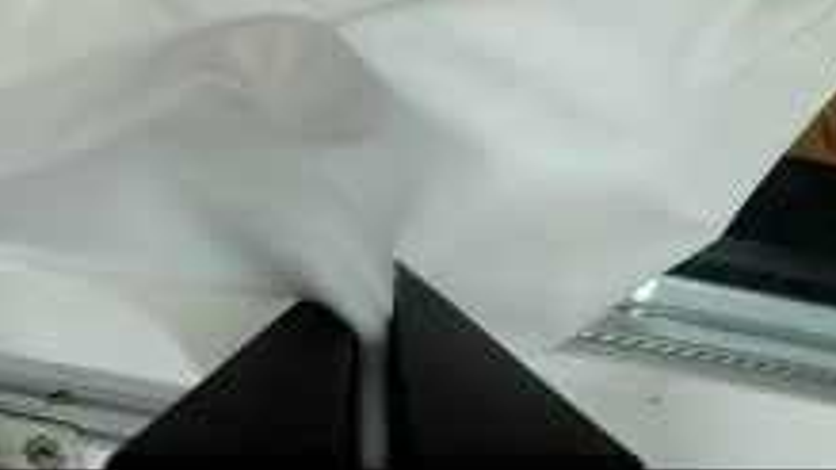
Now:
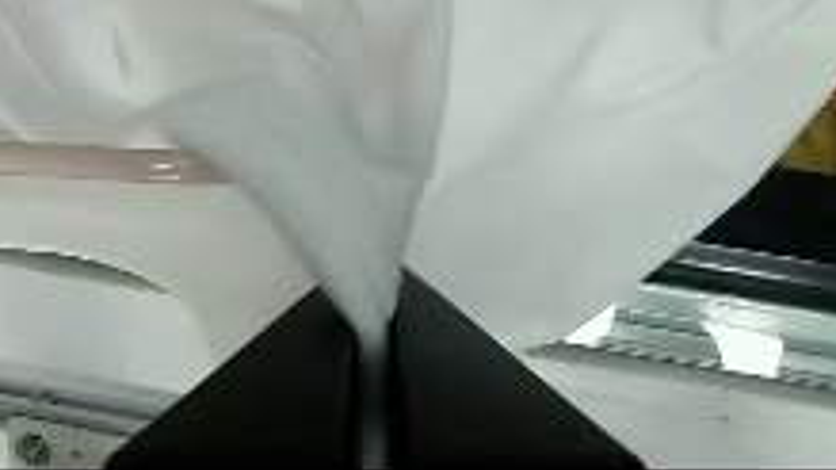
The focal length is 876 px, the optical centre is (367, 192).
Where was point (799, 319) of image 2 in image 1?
[746, 307]
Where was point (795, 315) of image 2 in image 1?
[743, 303]
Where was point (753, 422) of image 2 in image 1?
[689, 406]
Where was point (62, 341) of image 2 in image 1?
out of view
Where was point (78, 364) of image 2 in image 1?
out of view
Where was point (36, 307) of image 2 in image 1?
out of view
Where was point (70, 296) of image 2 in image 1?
out of view
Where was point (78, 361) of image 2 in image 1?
out of view
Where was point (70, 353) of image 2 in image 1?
out of view
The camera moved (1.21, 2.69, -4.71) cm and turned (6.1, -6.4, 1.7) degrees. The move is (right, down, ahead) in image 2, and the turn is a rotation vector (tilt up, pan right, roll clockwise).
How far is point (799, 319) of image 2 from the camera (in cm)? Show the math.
Same point in image 1: (746, 307)
Lens distortion: small
Corrected for the turn = (746, 307) rotated by (-6.1, 6.4, -1.7) degrees = (883, 400)
Parallax in x = 883 - 799 = 84 px
Pixels from centre = 883 - 367 = 516 px
Depth = (focal length · move right - pixels from centre · move ahead) / parallax = (876 · 1.21 - 516 · (-4.71)) / 84 = (1059.96 - (-2430.36)) / 84 = 3490.32 / 84 = 41.6 cm
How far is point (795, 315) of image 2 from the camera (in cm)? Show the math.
Same point in image 1: (743, 303)
Lens distortion: small
Corrected for the turn = (743, 303) rotated by (-6.1, 6.4, -1.7) degrees = (879, 395)
Parallax in x = 879 - 795 = 84 px
Pixels from centre = 879 - 367 = 512 px
Depth = (focal length · move right - pixels from centre · move ahead) / parallax = (876 · 1.21 - 512 · (-4.71)) / 84 = (1059.96 - (-2411.52)) / 84 = 3471.48 / 84 = 41.3 cm
